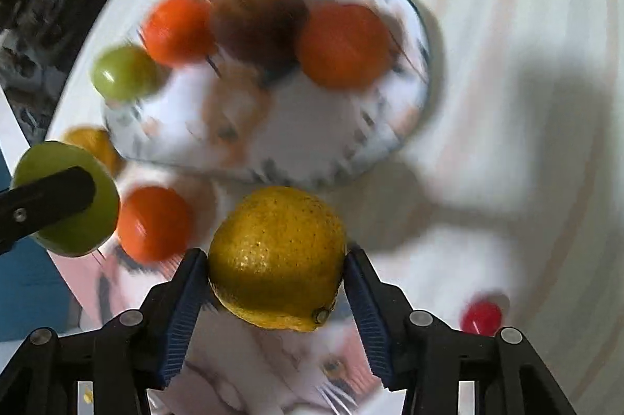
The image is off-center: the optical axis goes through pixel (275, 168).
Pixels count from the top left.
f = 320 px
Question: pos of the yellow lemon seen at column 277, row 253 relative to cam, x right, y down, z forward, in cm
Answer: [0.1, 2.6, 10.1]

